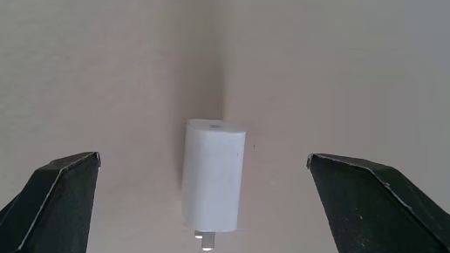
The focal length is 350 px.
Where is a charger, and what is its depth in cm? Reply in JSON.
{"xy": [214, 174], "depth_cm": 15.2}
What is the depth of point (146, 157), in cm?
17.5
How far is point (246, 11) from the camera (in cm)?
17.3
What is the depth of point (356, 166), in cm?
8.1
